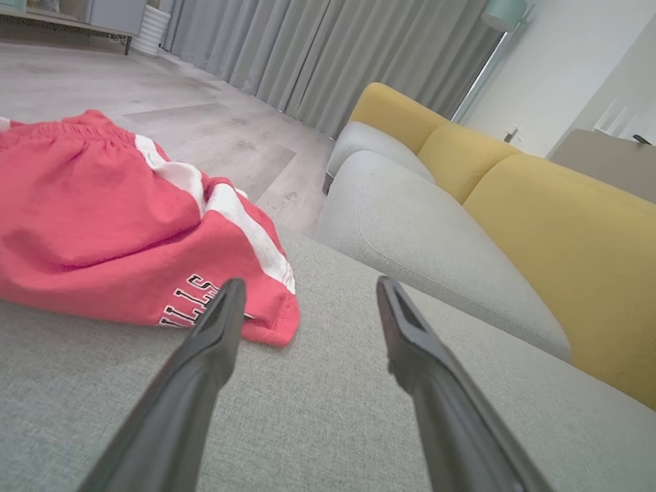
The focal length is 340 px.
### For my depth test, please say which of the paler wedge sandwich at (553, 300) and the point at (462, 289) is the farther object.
not in view

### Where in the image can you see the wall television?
can't see any wall television

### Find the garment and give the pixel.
(64, 219)

